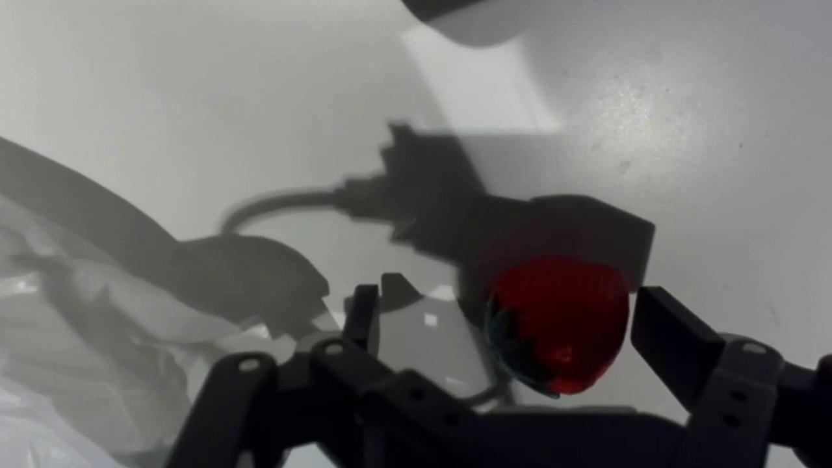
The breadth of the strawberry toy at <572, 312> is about 4.3 centimetres.
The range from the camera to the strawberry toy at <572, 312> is 14.4 centimetres.
